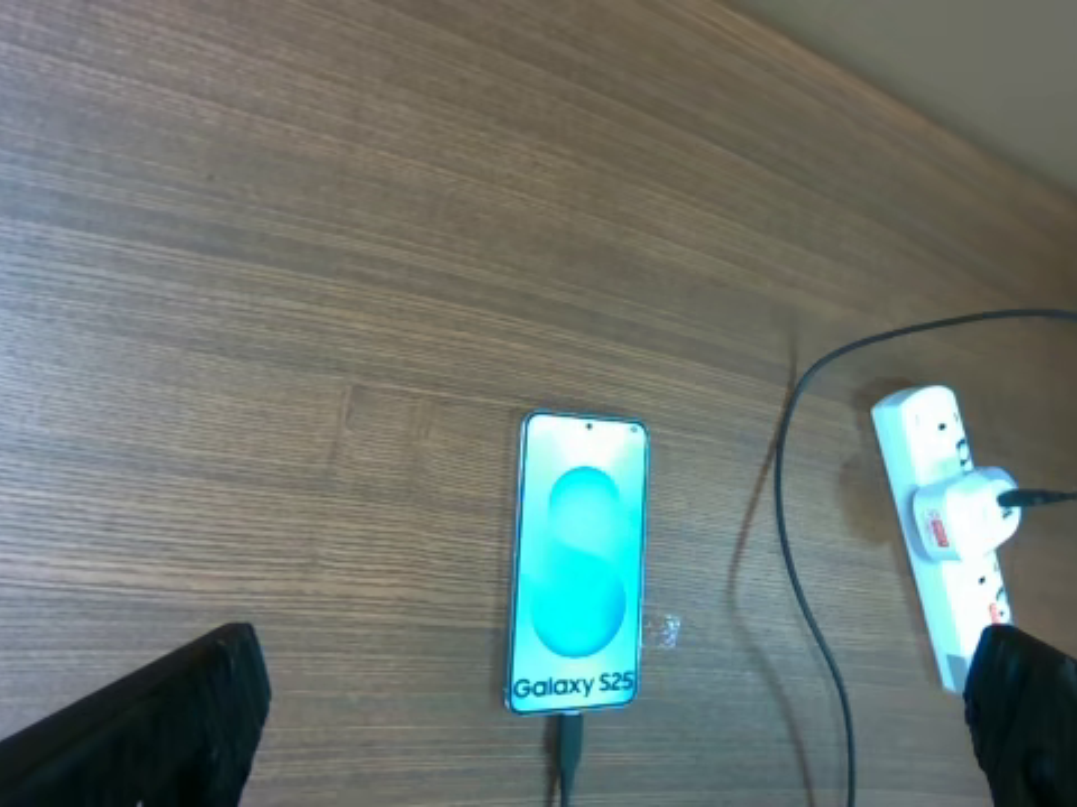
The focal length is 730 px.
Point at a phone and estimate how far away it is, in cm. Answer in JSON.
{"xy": [575, 615], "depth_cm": 36.2}
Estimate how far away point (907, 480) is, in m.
0.47
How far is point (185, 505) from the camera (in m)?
0.29
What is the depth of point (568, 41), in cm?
40.2
